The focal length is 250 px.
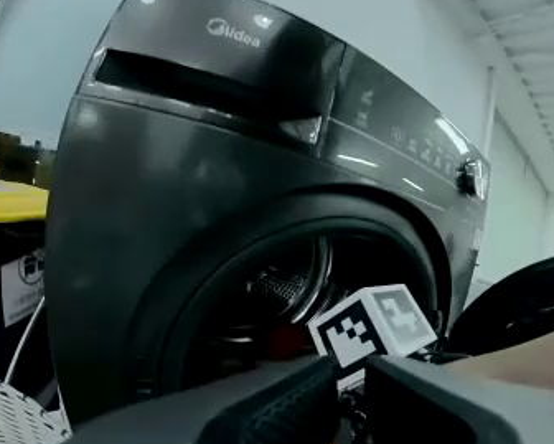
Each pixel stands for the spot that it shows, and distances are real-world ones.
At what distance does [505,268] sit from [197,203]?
3.54 meters

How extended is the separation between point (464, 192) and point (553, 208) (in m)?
5.38

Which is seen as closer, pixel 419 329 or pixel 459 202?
pixel 419 329

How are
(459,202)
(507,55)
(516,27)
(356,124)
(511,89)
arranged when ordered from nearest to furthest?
(356,124), (459,202), (516,27), (507,55), (511,89)

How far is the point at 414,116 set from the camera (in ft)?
0.82

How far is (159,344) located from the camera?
19.8 centimetres

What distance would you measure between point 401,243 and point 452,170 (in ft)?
0.45

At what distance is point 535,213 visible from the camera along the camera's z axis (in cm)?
250.9

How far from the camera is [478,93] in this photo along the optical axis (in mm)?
1411

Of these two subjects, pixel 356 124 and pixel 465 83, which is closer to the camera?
pixel 356 124

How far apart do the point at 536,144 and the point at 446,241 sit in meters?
3.61

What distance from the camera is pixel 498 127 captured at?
1.79 metres

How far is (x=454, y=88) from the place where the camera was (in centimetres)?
128.9

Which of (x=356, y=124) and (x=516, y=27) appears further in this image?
(x=516, y=27)

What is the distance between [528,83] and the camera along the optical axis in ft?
4.77

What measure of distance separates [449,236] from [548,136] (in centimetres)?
367.1

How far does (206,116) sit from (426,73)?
1.57 m

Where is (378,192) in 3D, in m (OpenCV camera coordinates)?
(0.104, -0.032, 0.242)

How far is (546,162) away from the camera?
2.21 m

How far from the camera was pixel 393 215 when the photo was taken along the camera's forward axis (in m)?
0.26

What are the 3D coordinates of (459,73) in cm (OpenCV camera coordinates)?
(120.2, -110.0, 129.3)

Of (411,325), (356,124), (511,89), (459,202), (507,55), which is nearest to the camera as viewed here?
(411,325)

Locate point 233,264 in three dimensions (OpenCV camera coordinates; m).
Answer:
(-0.037, 0.035, 0.209)
